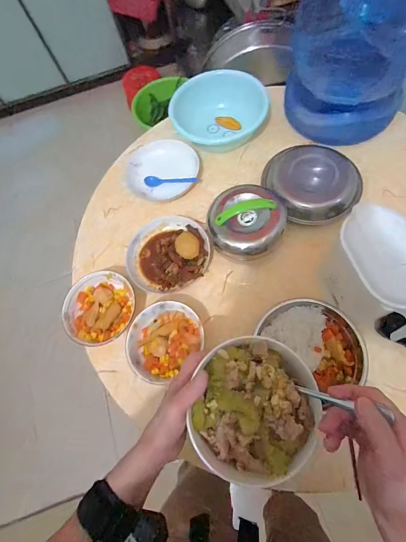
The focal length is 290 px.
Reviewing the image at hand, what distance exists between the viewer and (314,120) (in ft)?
2.22

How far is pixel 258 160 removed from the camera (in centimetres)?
68.4

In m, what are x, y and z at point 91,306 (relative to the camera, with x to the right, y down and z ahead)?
(-0.222, 0.068, 0.589)

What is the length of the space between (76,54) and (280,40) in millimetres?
1912

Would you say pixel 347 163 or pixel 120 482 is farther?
pixel 347 163

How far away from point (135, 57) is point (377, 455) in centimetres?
258.3

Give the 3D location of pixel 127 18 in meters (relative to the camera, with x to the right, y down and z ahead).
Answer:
(-0.499, -1.686, 1.905)

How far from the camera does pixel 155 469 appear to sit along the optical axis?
31.8 cm

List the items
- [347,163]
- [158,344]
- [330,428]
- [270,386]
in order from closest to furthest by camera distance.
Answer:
[330,428], [270,386], [158,344], [347,163]

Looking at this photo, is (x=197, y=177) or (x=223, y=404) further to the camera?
(x=197, y=177)

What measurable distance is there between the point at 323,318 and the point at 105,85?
86.78 inches

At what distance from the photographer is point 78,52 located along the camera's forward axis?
202.1 cm

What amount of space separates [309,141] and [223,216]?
1.200ft

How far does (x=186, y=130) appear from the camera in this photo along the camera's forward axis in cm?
71.3

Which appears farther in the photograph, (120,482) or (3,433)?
(3,433)

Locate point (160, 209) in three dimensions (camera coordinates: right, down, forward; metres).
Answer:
(-0.101, -0.149, 0.688)

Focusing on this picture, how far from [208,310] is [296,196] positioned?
30.2 centimetres

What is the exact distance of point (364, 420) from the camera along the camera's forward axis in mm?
259

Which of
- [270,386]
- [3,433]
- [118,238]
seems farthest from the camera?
[3,433]

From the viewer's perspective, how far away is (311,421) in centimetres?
33.7

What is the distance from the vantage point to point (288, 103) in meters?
0.69

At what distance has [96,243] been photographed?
0.67 m

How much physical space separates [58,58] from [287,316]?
8.158ft
